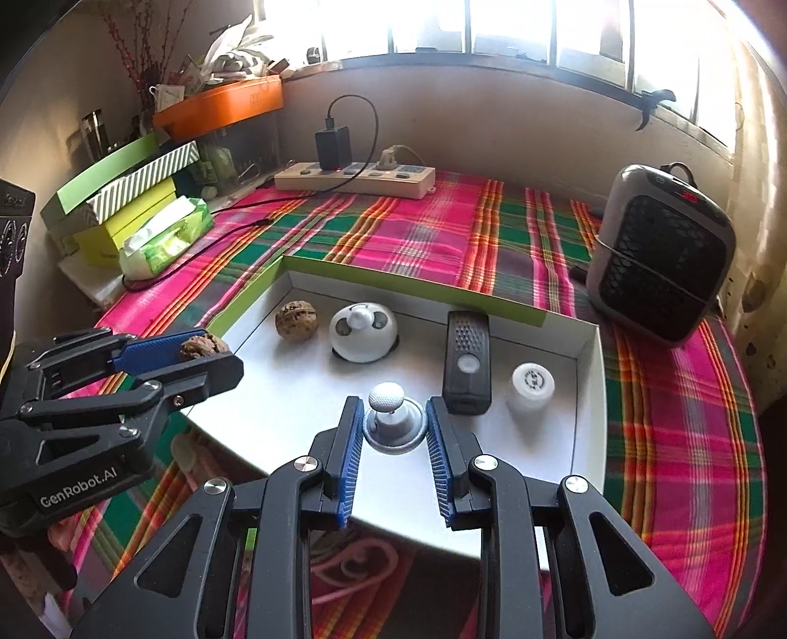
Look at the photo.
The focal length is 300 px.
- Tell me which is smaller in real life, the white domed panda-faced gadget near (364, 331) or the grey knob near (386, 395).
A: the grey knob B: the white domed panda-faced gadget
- A
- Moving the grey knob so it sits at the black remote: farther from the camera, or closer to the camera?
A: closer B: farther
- B
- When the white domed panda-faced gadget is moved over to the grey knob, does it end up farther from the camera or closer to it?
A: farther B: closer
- B
